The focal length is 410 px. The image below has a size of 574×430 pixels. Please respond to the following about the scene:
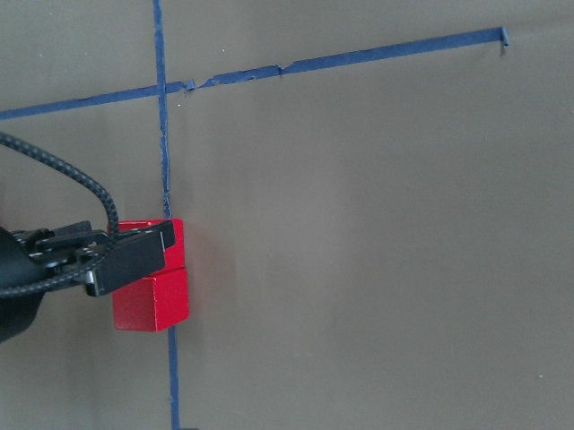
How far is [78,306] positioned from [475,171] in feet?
1.404

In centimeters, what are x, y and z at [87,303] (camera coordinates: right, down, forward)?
(-22.2, 9.9, 45.9)

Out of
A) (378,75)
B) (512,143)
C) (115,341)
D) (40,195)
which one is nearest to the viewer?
(512,143)

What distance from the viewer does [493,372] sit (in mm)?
323

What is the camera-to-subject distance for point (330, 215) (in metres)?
0.363

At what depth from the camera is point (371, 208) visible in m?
0.351

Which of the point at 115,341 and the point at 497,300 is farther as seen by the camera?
the point at 115,341

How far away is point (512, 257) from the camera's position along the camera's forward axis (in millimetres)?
317

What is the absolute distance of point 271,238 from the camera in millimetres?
383

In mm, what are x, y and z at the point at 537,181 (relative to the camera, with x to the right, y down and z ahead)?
(186, -24, 309)

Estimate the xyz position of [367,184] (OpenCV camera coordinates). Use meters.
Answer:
(0.067, -0.025, 0.352)

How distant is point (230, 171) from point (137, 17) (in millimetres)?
193

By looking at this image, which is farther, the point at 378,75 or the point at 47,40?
the point at 47,40

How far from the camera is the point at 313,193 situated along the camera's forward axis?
368mm

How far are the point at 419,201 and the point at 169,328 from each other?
27.4cm

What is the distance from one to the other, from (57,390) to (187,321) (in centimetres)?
20.1

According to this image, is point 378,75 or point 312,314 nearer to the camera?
point 378,75

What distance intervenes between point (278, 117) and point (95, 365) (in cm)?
33.7

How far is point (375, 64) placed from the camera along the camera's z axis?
0.347 metres

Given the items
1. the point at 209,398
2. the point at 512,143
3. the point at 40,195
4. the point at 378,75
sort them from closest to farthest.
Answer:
the point at 512,143, the point at 378,75, the point at 209,398, the point at 40,195

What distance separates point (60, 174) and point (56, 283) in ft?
0.829

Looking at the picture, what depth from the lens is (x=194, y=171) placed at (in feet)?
1.339

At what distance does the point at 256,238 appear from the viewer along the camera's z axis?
1.273 ft
